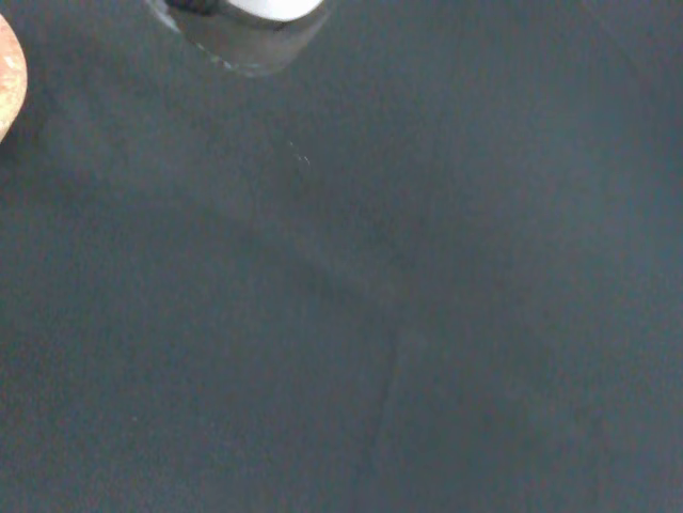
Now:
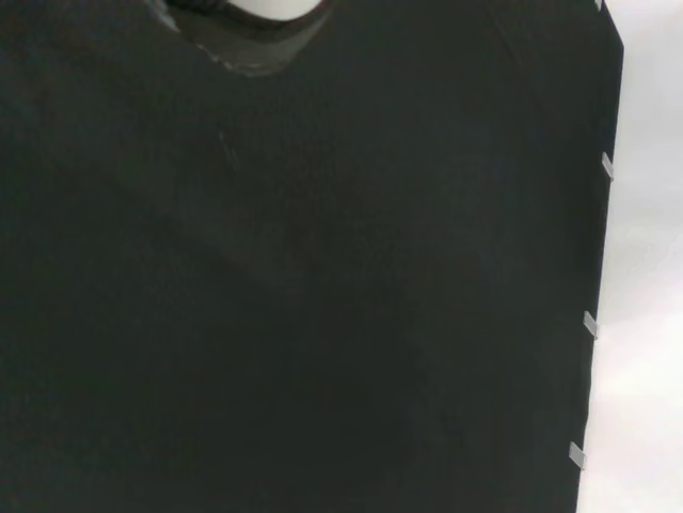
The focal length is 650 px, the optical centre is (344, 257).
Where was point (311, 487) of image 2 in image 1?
[437, 490]
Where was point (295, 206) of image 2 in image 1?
[376, 203]
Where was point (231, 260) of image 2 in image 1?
[317, 264]
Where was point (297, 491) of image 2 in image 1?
[422, 494]
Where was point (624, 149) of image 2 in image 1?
out of view
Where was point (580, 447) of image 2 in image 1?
out of view
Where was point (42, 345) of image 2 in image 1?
[143, 366]
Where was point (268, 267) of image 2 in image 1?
[357, 267]
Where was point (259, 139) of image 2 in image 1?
[329, 141]
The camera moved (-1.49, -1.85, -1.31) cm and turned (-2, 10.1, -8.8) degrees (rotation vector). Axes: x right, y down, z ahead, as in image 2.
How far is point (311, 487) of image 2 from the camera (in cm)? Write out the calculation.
Match in image 1: (437, 490)
Lens distortion: small
Corrected for the turn = (437, 490) rotated by (2, -10.1, 8.8) degrees = (287, 466)
Parallax in x = 287 - 311 = -24 px
Pixels from centre = 287 - 344 = -57 px
Depth = (focal length * move right - pixels from centre * move ahead) / parallax = (650 * (-1.49) - (-57) * (-1.31)) / (-24) = (-968.5 - 74.67) / (-24) = -1043.17 / (-24) = 43.5 cm
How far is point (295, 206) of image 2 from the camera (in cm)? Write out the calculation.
Match in image 1: (376, 203)
Lens distortion: small
Corrected for the turn = (376, 203) rotated by (2, -10.1, 8.8) degrees = (271, 176)
Parallax in y = 176 - 206 = -30 px
Pixels from centre = 176 - 257 = -81 px
Depth = (focal length * move down - pixels from centre * move ahead) / parallax = (650 * (-1.85) - (-81) * (-1.31)) / (-30) = (-1202.5 - 106.11) / (-30) = -1308.61 / (-30) = 43.6 cm
